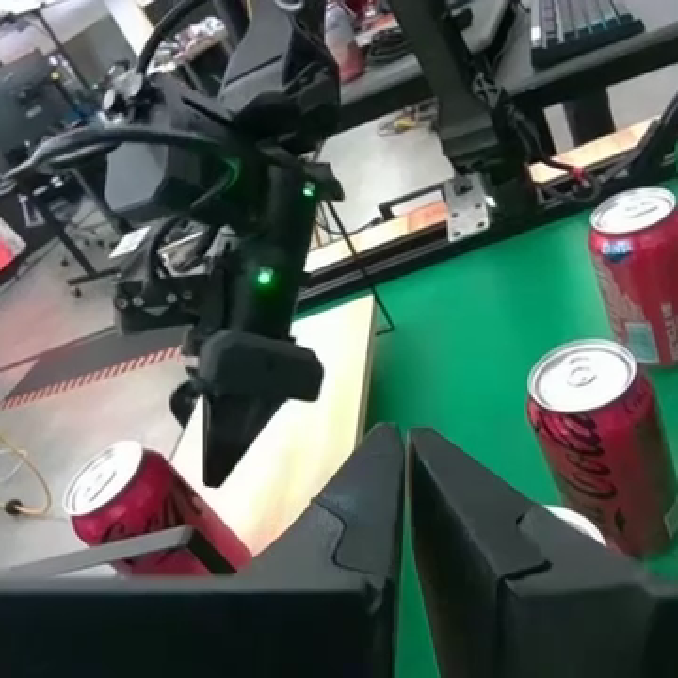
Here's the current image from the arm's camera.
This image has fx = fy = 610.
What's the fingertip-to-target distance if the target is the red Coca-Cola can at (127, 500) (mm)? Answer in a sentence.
It measures 212 millimeters.
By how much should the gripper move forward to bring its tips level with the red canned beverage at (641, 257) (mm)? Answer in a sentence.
The red canned beverage at (641, 257) is 299 millimeters ahead.
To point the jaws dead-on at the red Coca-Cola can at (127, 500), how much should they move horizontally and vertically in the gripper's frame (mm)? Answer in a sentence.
To line the gripper up with the red Coca-Cola can at (127, 500) in its own frame, it should move 113 millimeters to the left and 108 millimeters down.
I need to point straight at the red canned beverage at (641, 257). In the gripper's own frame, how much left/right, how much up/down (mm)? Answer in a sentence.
The in-plane displacement from the gripper axis to the red canned beverage at (641, 257) amounts to 181 millimeters to the right and 27 millimeters down.
